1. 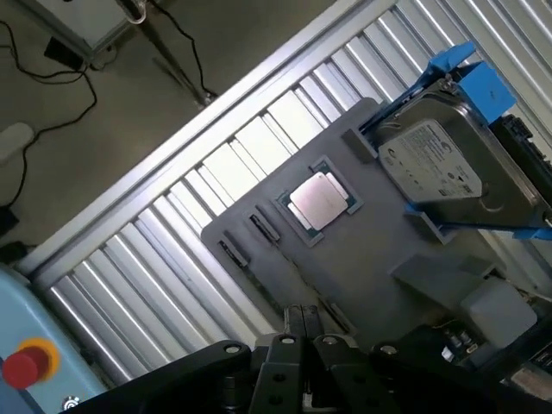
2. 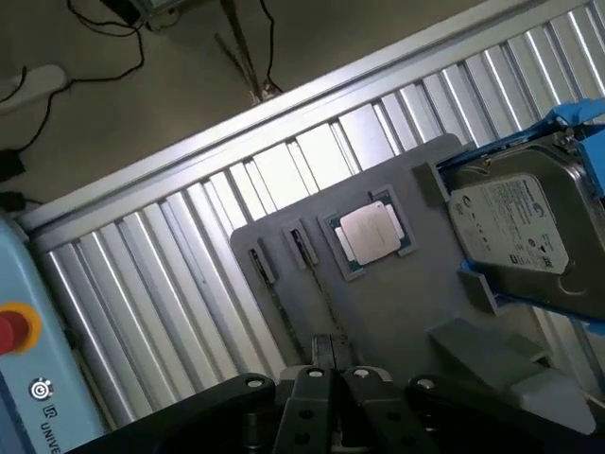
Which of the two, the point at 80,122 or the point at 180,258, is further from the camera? the point at 80,122
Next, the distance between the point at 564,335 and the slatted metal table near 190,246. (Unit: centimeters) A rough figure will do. 33 centimeters
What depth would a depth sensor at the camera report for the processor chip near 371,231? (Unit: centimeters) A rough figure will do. 29 centimeters
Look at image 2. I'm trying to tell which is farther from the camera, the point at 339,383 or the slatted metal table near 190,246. the slatted metal table near 190,246
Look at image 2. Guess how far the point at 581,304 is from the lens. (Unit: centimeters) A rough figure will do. 20 centimeters
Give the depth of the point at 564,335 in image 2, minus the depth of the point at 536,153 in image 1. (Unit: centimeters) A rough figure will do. 15 centimeters
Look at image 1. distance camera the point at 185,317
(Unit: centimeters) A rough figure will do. 33 centimeters
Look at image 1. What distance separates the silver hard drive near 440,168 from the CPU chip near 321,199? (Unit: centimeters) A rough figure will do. 11 centimeters
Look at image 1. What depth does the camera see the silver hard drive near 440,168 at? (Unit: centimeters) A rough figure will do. 23 centimeters
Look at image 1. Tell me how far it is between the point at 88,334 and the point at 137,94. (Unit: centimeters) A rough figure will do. 106 centimeters
